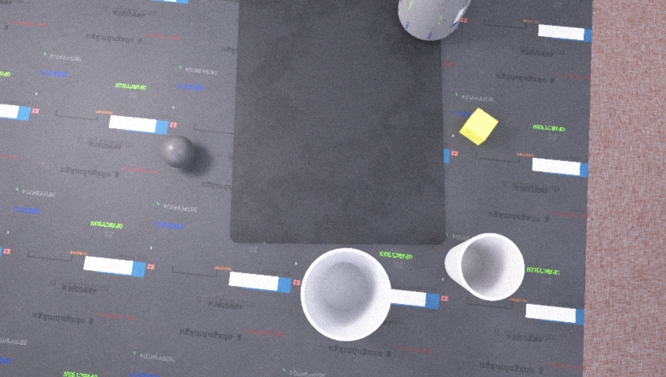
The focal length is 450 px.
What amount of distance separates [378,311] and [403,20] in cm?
36.2

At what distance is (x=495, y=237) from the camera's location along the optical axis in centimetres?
46.1

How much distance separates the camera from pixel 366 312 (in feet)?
1.616

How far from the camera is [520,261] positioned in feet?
1.495

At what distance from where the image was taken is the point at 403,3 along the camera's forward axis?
552 mm

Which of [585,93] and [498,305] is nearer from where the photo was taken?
[498,305]

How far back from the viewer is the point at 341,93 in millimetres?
579

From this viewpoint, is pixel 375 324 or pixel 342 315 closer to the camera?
pixel 375 324

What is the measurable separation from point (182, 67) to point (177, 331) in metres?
0.335

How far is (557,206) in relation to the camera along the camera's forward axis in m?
0.559

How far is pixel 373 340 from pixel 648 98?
1498mm

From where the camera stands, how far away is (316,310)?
0.474 m

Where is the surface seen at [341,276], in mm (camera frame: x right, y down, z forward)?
(10, 106, 545)

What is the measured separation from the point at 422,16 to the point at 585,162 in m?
0.274

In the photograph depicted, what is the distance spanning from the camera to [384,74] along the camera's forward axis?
58.3 centimetres

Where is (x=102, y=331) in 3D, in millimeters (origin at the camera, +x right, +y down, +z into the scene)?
(-278, 172, 542)

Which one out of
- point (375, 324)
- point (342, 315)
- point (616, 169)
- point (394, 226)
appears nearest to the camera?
point (375, 324)
